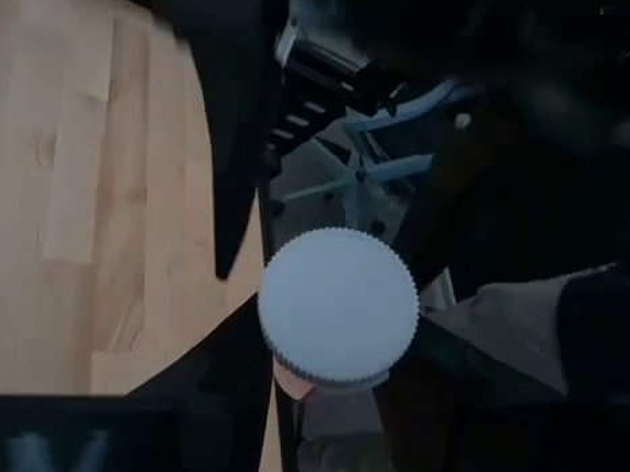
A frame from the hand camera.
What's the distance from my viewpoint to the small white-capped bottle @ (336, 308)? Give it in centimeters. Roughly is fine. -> About 7cm from the camera.
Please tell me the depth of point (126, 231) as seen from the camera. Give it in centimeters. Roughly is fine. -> It's 42cm away.
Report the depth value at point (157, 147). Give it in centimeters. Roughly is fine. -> The camera is 49cm from point (157, 147).
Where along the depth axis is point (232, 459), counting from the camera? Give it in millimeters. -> It's roughly 60mm from the lens.
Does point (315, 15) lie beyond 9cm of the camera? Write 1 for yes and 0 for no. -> 1
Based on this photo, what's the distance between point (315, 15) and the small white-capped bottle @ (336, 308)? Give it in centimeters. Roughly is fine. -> Best guess: 9cm.
